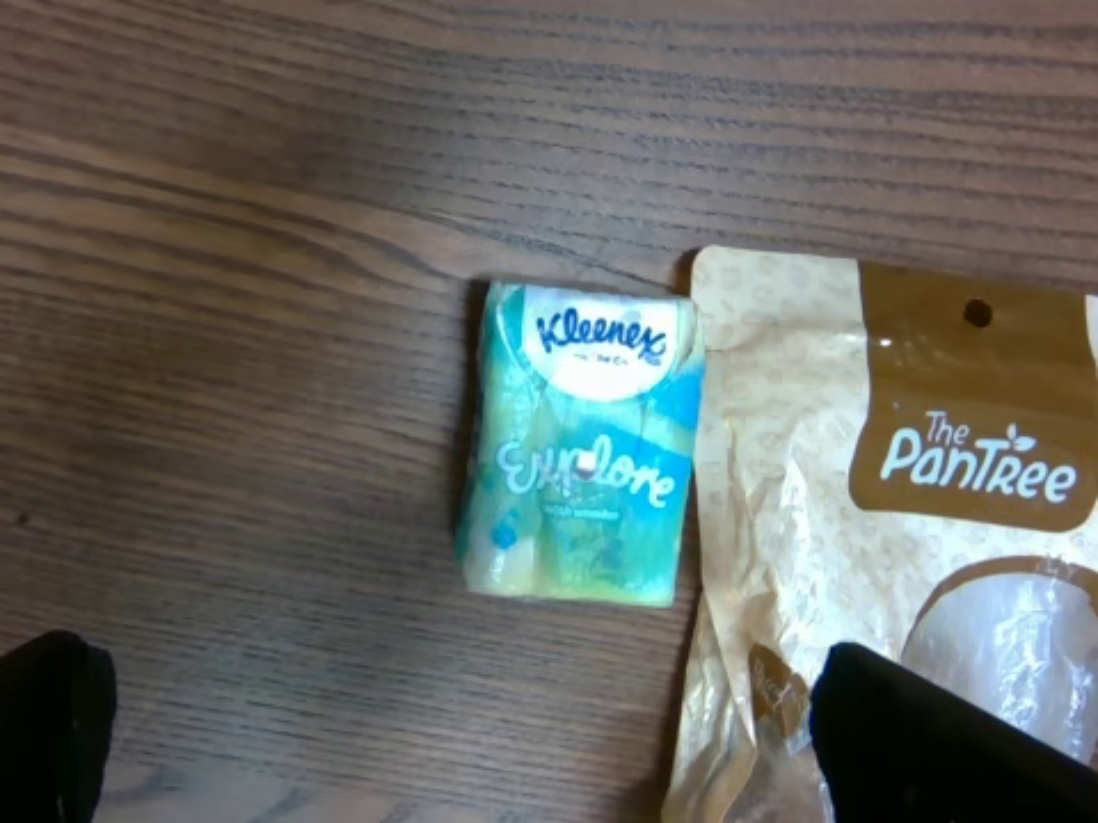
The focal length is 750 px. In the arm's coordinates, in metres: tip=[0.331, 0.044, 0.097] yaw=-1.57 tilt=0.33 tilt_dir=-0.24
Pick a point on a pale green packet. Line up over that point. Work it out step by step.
Pale green packet: pixel (593, 362)
Going straight down, the gripper lands at: (419, 486)
Gap right in the picture ≈ 0.039 m
Gap up in the picture ≈ 0.035 m
Picture right, in the arm's axes = (cos(yaw), sin(yaw)) = (cos(-1.57), sin(-1.57)) = (0.001, -1.000)
Picture up, in the arm's axes = (-sin(yaw), cos(yaw)) = (1.000, 0.001)
Move = gap right × picture right + gap up × picture up = 0.039 × (0.001, -1.000) + 0.035 × (1.000, 0.001) = (0.035, -0.039) m
Target = tip + move = (0.331, 0.044) + (0.035, -0.039) = (0.366, 0.005) m
Distance to move = √(0.035² + (-0.039)²) = 0.052 m
Lined up before the move (within 0.02 m)? 0.052 ≥ 0.02, so no
